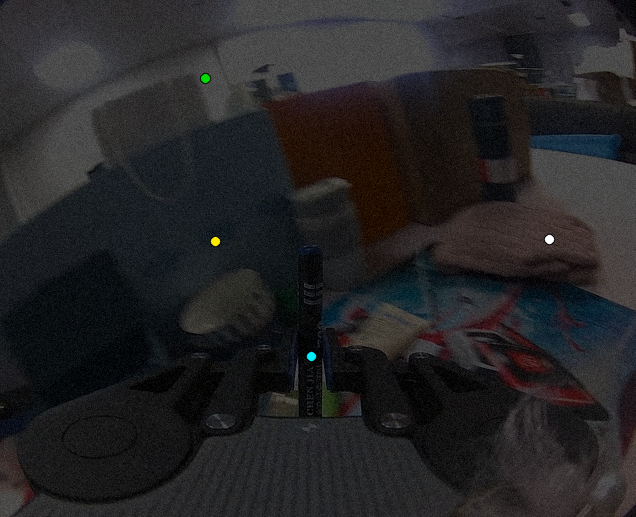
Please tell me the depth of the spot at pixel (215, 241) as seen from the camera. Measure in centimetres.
37.1
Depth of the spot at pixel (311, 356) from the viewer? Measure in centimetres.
11.7
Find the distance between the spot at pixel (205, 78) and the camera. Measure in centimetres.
319.5
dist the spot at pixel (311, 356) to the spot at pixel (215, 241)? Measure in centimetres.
28.8
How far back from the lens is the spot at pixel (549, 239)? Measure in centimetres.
27.3
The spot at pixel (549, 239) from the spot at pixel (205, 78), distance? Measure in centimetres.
413.8
